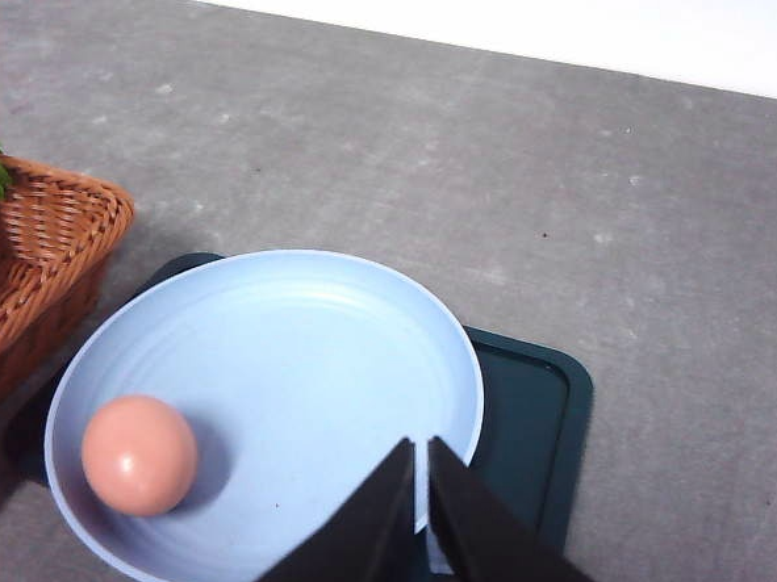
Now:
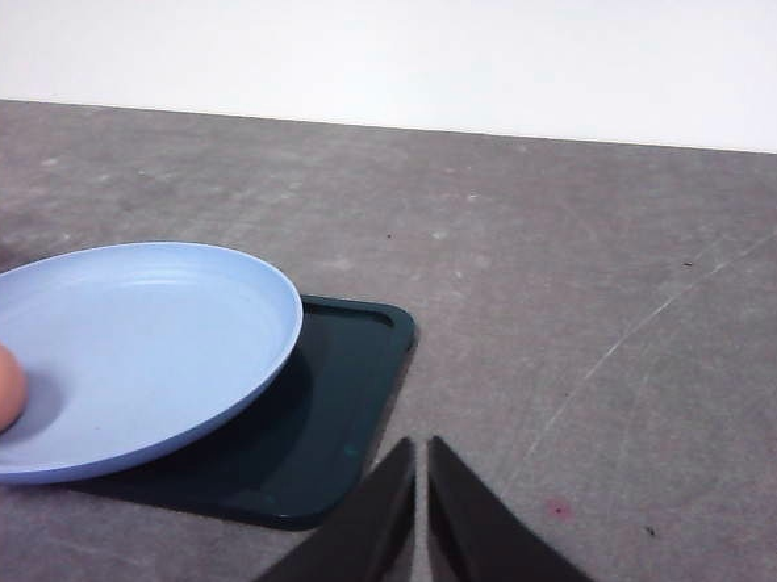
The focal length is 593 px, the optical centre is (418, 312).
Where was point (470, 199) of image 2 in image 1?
[633, 182]
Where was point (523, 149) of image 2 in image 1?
[690, 103]
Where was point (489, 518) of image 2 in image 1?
on the gripper
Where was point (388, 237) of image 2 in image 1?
[544, 236]
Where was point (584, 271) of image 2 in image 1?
[776, 311]
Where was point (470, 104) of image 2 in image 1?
[631, 39]
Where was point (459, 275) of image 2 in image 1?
[631, 304]
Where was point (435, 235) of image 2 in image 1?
[598, 238]
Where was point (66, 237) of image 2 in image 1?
[199, 207]
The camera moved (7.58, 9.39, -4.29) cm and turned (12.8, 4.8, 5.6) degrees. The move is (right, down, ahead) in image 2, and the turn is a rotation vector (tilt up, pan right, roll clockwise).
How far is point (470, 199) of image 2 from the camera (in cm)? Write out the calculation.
Same point in image 1: (633, 182)
Lens distortion: small
Without the rotation = (633, 182) rotated by (-12.8, -4.8, -5.6) degrees = (567, 301)
Shift in y = 301 - 199 = 102 px
Pixels from centre = 301 - 312 = -11 px
Depth = (focal length * move down - pixels from centre * move ahead) / shift = (593 * 9.39 - (-11) * (-4.29)) / 102 = (5568.27 - 47.19) / 102 = 5521.08 / 102 = 54.1 cm
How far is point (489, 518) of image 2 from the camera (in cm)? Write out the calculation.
Same point in image 1: it moves with the camera, so can't triangulate
Depth by eye ≈ 8.8 cm
